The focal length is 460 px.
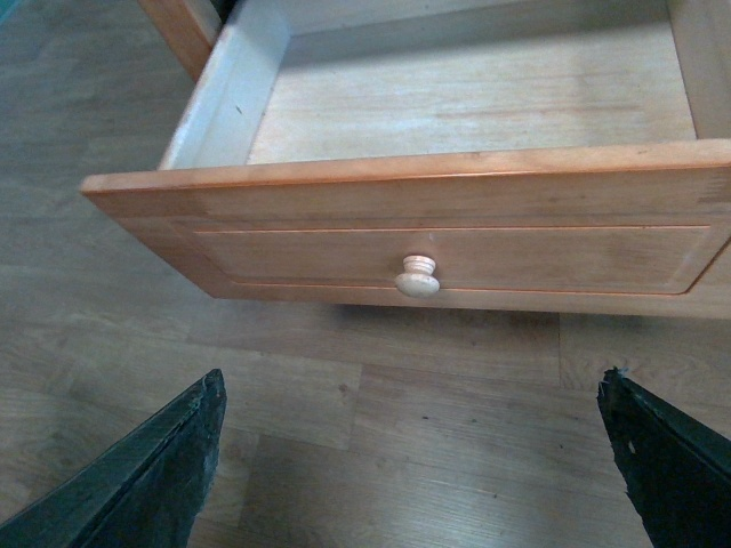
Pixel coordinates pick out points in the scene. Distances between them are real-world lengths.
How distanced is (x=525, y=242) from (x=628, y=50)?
22.4 cm

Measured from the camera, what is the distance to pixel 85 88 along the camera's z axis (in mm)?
1157

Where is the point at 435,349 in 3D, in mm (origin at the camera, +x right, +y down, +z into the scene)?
(90, 92, 592)

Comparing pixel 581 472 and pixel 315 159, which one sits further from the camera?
pixel 581 472

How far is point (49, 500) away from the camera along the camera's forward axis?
6.2 cm

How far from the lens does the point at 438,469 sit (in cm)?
52.4

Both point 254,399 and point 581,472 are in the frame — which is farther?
point 254,399

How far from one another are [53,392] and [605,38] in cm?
86.8

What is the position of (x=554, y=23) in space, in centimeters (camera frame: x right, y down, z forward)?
(15.7, -21.3, 37.5)

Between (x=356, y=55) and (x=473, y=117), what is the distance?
141 millimetres

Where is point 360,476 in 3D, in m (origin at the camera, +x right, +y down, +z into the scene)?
(-0.007, 0.236, 0.542)

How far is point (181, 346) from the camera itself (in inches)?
27.57

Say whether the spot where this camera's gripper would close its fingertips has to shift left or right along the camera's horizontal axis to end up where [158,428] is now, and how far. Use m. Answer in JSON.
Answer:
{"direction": "left", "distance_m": 0.043}

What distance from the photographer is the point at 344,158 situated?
370mm

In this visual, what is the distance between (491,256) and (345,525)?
1.352ft

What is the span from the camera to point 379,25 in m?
0.431

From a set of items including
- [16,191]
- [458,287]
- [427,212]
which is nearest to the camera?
[427,212]

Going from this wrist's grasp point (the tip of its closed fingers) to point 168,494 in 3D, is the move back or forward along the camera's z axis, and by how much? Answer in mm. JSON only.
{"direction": "back", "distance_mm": 25}

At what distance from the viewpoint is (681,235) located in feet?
0.690

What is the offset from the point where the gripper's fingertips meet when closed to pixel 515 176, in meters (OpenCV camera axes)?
(0.055, -0.066, 0.091)

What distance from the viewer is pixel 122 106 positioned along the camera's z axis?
107.0 cm

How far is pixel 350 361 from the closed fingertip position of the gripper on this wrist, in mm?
523

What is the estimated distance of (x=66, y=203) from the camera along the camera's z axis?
0.946 meters

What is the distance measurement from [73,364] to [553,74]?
795 millimetres

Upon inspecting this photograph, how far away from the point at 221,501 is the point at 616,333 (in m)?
0.531

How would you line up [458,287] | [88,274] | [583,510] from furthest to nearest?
[88,274] → [583,510] → [458,287]
